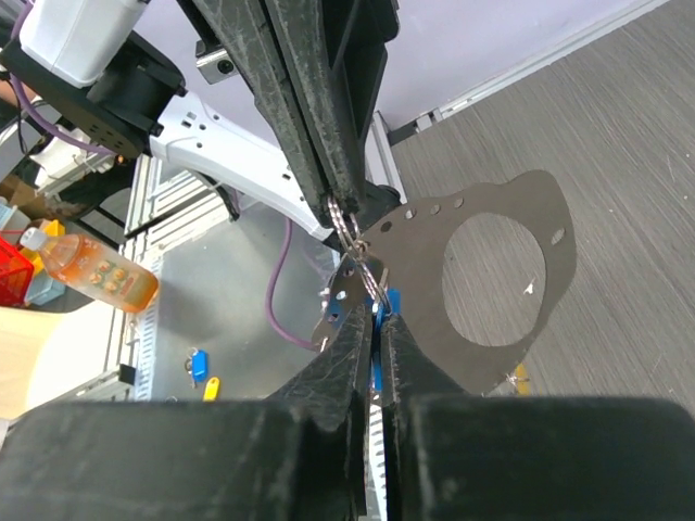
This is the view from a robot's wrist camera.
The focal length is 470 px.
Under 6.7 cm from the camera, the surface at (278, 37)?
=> no
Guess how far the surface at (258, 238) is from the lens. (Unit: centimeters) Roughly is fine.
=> 78 cm
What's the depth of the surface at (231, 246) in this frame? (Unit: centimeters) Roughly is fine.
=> 80 cm
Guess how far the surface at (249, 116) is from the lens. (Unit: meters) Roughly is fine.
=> 0.76 m
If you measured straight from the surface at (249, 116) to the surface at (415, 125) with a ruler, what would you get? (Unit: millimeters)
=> 265 mm
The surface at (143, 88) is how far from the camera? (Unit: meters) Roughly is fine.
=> 0.44 m
